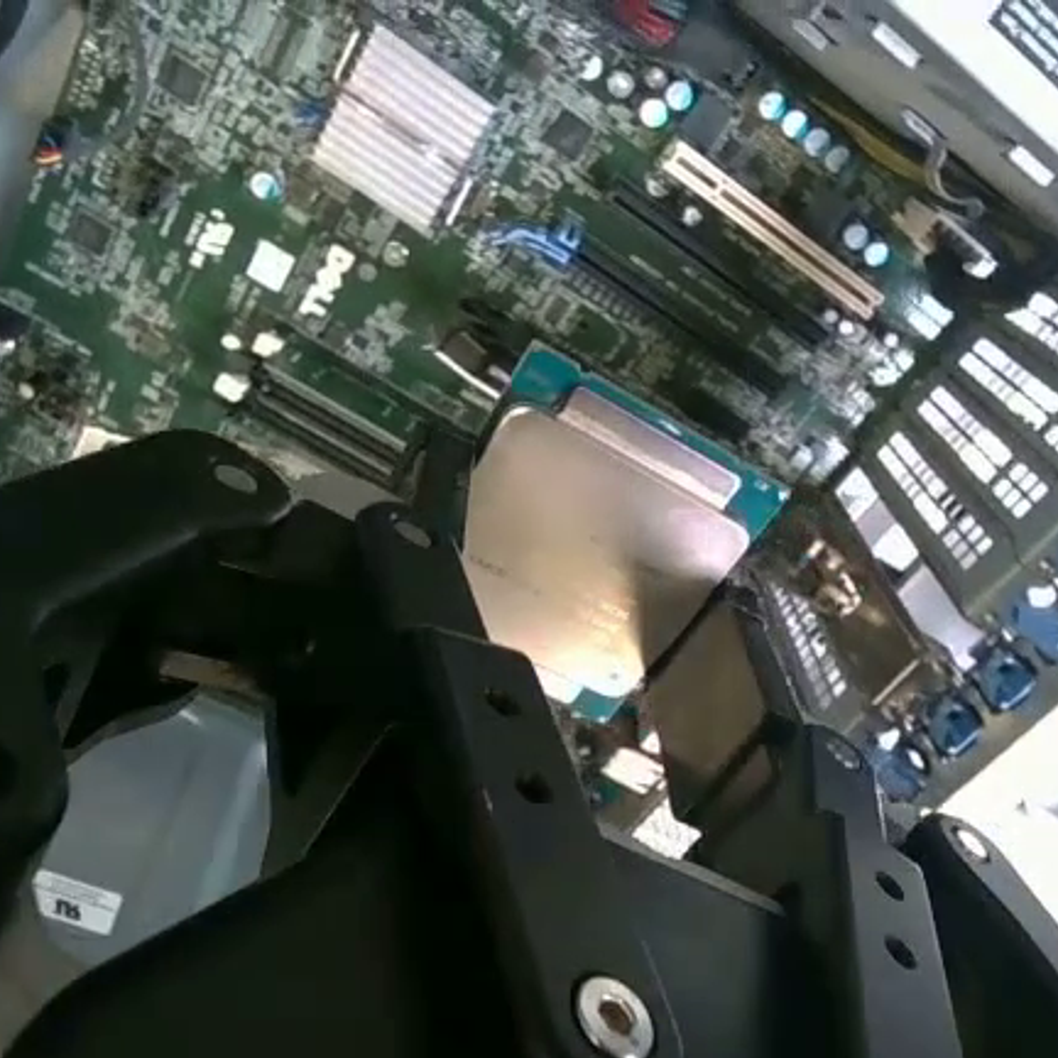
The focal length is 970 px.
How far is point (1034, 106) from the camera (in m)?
0.168
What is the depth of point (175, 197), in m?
0.309
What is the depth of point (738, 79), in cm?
28.9
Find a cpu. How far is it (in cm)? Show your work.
Position in the image: (596, 544)
Edge pixels: (472, 473), (696, 609)
Span in pixels = sqrt((696 - 472)^2 + (609 - 473)^2) = 262 px
Actual span ≈ 4.0 cm
Distance from the camera = focal length * actual span / span in pixels = 970 * 4.0 / 262 = 14.8 cm
